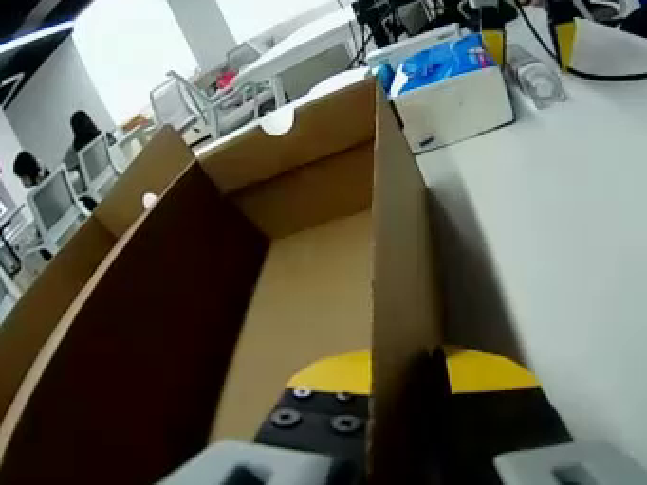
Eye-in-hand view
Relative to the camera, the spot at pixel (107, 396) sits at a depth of 0.16m.
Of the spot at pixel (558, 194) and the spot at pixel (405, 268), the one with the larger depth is the spot at pixel (558, 194).
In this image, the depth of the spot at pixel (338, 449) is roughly 0.07m.
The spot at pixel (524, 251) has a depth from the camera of 0.19m.
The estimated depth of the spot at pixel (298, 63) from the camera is 2.21m.
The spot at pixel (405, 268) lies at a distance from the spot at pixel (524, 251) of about 0.09m.
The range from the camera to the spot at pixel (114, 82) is 4.27m.
